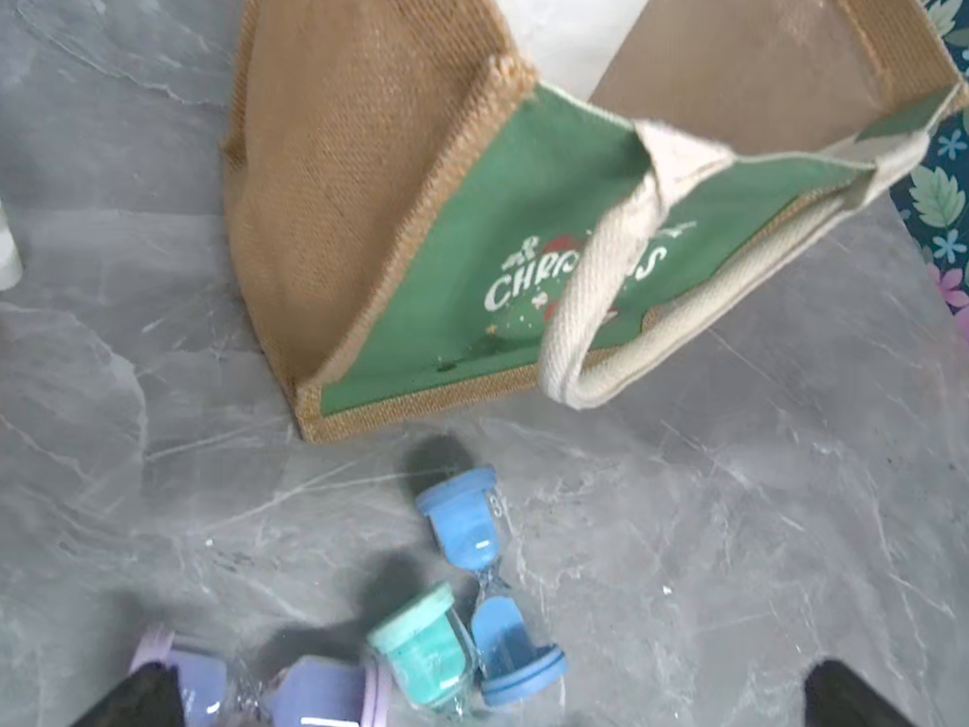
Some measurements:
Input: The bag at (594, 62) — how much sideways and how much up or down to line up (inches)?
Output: 2.4 inches right, 1.9 inches up
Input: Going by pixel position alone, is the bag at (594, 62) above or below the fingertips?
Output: above
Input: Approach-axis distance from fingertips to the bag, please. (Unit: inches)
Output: ~15.5 inches
